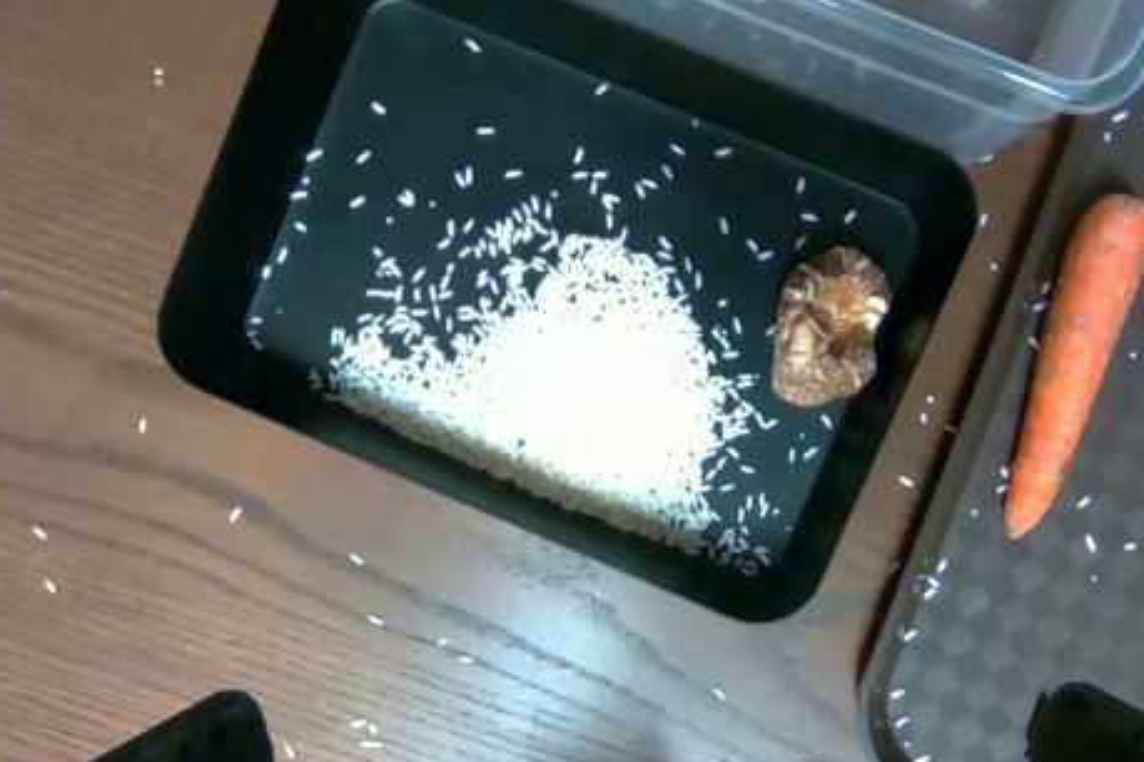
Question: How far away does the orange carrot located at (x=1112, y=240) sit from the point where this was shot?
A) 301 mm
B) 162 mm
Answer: A

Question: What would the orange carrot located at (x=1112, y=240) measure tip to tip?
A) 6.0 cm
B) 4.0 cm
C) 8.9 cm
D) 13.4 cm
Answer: D

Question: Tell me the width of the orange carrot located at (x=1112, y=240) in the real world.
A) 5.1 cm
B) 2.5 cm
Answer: B

